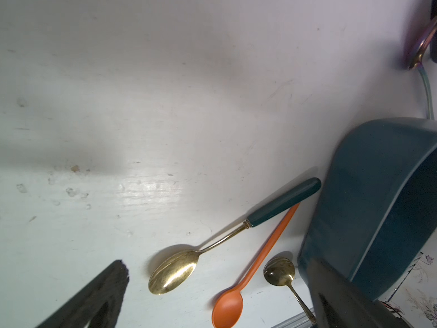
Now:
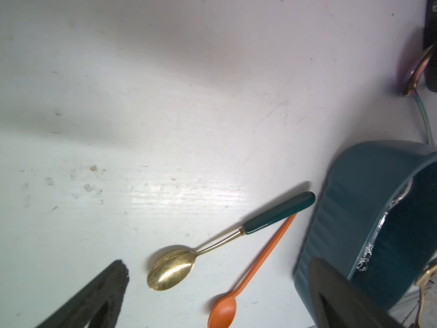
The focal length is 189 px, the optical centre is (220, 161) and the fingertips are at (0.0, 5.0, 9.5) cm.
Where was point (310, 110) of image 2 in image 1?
[316, 89]
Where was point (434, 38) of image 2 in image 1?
out of view
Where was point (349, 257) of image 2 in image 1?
[356, 247]
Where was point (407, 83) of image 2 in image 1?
[415, 56]
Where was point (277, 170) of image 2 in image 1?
[281, 156]
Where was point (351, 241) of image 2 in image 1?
[360, 227]
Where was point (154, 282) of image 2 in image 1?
[156, 287]
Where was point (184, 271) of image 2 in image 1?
[187, 271]
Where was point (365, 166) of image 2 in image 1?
[373, 147]
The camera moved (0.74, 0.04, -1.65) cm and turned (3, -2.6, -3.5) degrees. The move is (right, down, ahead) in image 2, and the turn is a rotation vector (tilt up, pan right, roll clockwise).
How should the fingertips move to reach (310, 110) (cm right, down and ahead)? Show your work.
In image 1: (316, 89)
Lens distortion: small
With the camera's turn undone = (316, 89) rotated by (-3, 2.6, 3.5) degrees = (329, 105)
Shift in x = 329 - 310 = 19 px
Pixels from centre = 329 - 220 = 109 px
Depth = (focal length * move right - pixels from centre * move ahead) / shift = (189 * 0.74 - 109 * (-1.65)) / 19 = (139.86 - (-179.85)) / 19 = 319.71 / 19 = 16.8 cm
Right of the camera ~ 8.1 cm
Down from the camera ~ -4.2 cm
Offset = (right, down, depth) - fingertips = (8.1, -4.2, 16.8) - (0.0, 5.0, 9.5) = (8.1, -9.2, 7.3) cm
Would closing now pinch that exact spot? no
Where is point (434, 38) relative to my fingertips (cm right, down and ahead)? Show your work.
In image 1: out of view, so can't triangulate
Estimated depth ~ 17.3 cm
Right of the camera ~ 19.7 cm
Down from the camera ~ -10.5 cm
Offset = (right, down, depth) - fingertips = (19.7, -10.5, 17.3) - (0.0, 5.0, 9.5) = (19.7, -15.5, 7.8) cm
Would closing now pinch that exact spot? no
